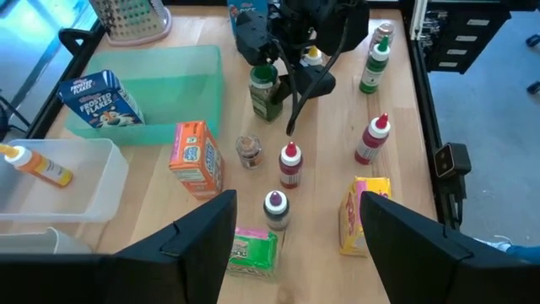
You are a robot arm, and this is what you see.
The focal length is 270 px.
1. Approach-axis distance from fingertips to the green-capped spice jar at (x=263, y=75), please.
35.4 cm
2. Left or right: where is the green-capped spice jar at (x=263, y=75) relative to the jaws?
Left
